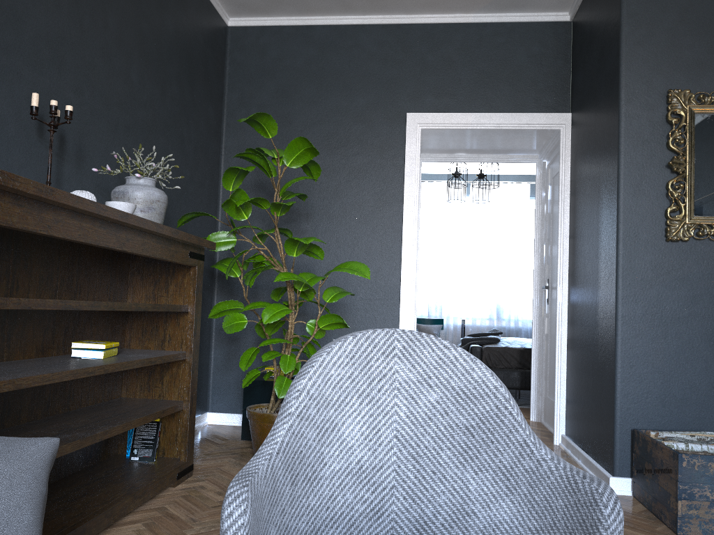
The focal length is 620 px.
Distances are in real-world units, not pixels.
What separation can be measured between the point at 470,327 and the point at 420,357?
766 centimetres

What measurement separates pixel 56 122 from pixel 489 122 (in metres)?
2.90

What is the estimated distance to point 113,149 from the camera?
3.03 meters

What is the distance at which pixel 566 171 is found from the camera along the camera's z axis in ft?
14.0

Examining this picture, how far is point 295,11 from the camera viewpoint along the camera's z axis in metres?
4.48

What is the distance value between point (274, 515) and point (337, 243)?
136 inches

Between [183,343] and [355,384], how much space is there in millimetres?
2043

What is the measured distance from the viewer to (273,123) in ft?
11.2

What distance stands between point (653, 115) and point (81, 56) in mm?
2762

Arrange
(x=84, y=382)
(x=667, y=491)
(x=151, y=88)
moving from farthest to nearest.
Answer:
(x=151, y=88) > (x=84, y=382) > (x=667, y=491)

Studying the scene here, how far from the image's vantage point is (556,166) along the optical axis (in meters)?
4.84

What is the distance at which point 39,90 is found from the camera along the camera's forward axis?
2.45m

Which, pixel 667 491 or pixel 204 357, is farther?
pixel 204 357

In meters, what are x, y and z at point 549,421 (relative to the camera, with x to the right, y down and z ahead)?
(1.49, 1.12, 4.81)

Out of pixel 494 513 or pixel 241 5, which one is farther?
pixel 241 5

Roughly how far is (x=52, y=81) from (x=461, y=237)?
6902 mm

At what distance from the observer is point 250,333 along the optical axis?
4.48m

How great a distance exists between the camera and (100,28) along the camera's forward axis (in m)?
2.88

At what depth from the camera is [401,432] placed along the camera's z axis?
49.1 inches

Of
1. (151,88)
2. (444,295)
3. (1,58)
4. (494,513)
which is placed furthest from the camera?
(444,295)

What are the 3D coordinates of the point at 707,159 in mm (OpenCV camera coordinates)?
(1746, -586, 3081)

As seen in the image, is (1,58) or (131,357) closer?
(1,58)

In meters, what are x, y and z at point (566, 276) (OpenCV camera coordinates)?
(1.43, -0.01, 4.21)
